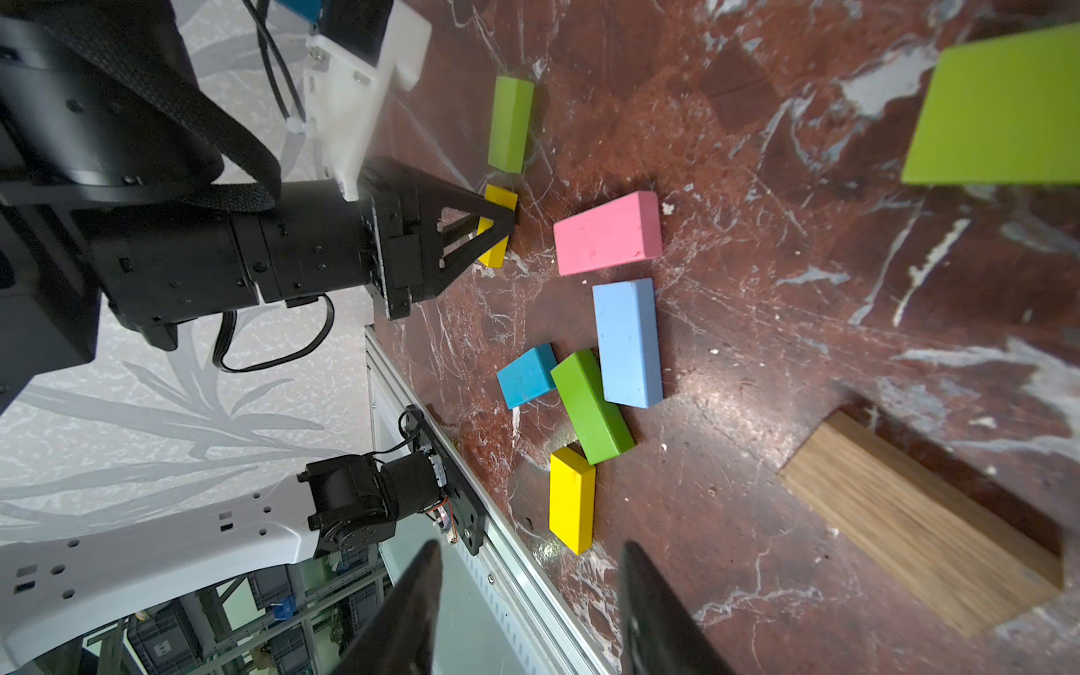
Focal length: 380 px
**Does the pink block @ x=613, y=235 measure less than 1.7 centimeters from side to side?
A: Yes
B: No**
B

**Of the dark green block @ x=598, y=420 and the pink block @ x=613, y=235, which has the smaller depth?
A: the pink block
B: the dark green block**
A

**i need the depth for the wood block @ x=969, y=566
A: 15.5 centimeters
B: 10.8 centimeters
C: 22.1 centimeters
D: 31.5 centimeters**
B

